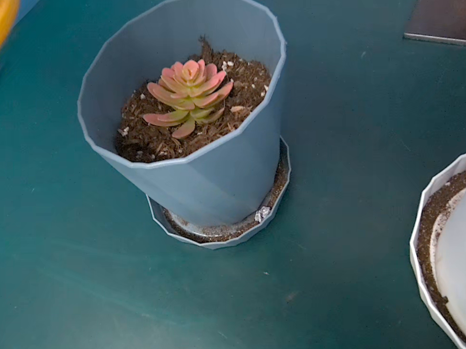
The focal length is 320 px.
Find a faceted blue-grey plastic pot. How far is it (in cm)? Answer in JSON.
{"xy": [212, 186], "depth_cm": 20.9}
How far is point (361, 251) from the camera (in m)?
0.257
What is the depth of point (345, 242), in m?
0.263
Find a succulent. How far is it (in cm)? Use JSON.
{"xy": [187, 91], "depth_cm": 23.3}
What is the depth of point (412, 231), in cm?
25.2
